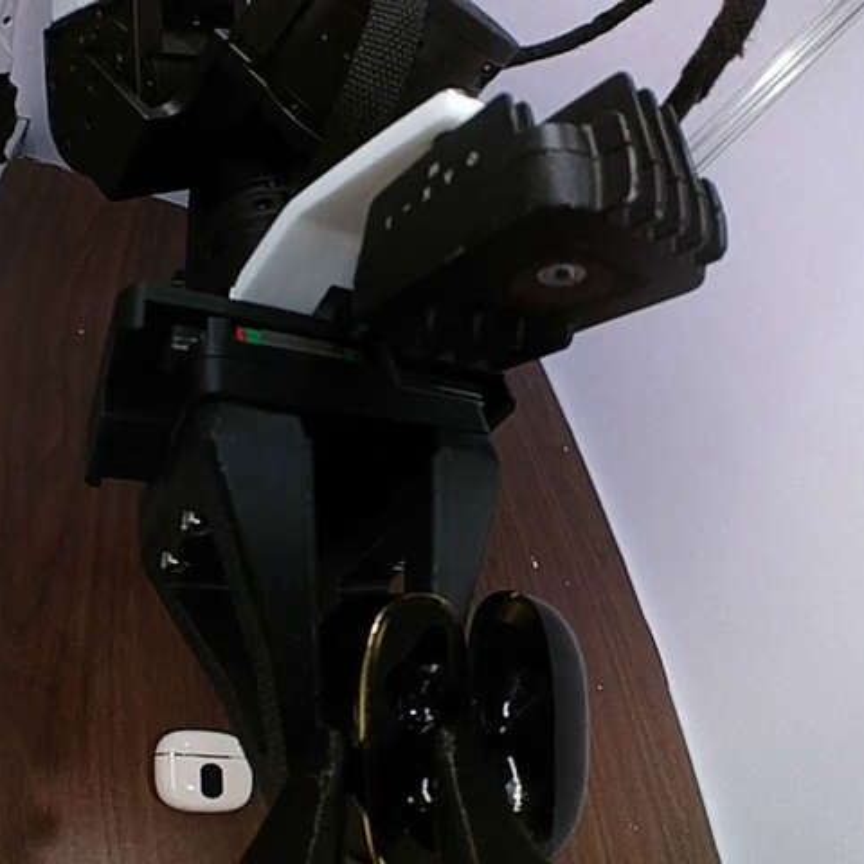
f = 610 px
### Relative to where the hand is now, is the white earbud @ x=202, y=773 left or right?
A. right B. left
B. left

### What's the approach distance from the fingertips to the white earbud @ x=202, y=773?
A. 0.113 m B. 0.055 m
A. 0.113 m

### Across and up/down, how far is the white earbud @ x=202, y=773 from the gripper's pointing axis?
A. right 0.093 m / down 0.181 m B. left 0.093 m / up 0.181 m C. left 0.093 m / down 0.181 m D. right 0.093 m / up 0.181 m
C. left 0.093 m / down 0.181 m

